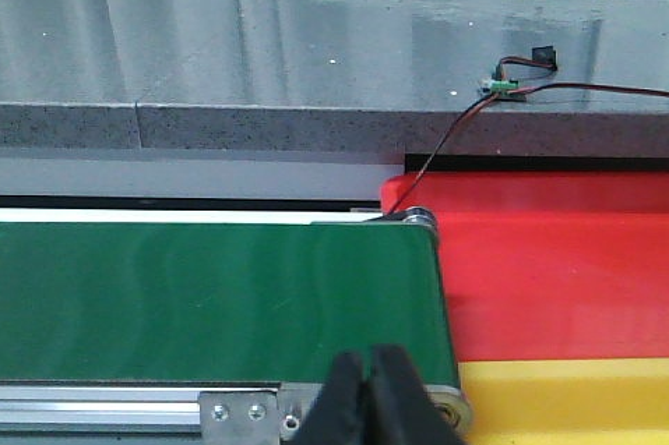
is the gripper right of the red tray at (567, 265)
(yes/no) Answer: no
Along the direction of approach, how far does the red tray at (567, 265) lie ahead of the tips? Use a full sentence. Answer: The fingertips would draw level with the red tray at (567, 265) after a forward move of 37.3 centimeters.
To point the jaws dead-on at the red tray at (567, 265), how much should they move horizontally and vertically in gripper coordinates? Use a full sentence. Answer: To line the gripper up with the red tray at (567, 265) in its own frame, it should move 14.7 centimeters right and 14.5 centimeters down.
